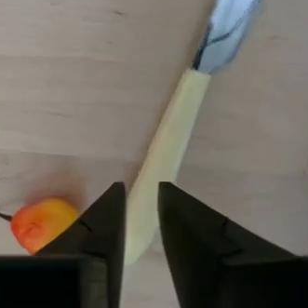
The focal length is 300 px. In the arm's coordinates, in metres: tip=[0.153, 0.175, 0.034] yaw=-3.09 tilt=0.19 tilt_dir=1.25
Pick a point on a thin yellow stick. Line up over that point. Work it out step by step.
Thin yellow stick: pixel (171, 141)
Where the gripper would land: (139, 146)
Error right in the image ≈ 0.014 m
Error up in the image ≈ 0.004 m
Image right, in the arm's axes = (cos(yaw), sin(yaw)) = (cos(-3.09), sin(-3.09)) = (-0.999, -0.052)
Image up, in the arm's axes = (-sin(yaw), cos(yaw)) = (0.052, -0.999)
Move = error right · image right + error up · image up = 0.014 · (-0.999, -0.052) + 0.004 · (0.052, -0.999) = (-0.014, -0.005) m
New position = tip + move = (0.153, 0.175) + (-0.014, -0.005) = (0.139, 0.170) m
Length of the move = √((-0.014)² + (-0.005)²) = 0.015 m
Lined up before the move (within 0.02 m)? 0.015 < 0.02, so yes
